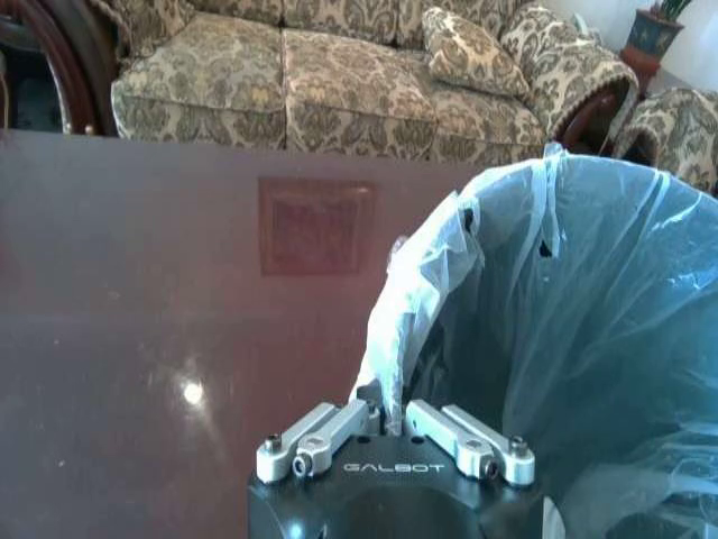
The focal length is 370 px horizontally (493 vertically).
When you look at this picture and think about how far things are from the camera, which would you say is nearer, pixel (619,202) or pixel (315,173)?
It looks like pixel (619,202) is nearer.
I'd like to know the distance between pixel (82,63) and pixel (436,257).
Best guess: 1.302 metres.
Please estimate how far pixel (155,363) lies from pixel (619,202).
Just about 0.545 metres.
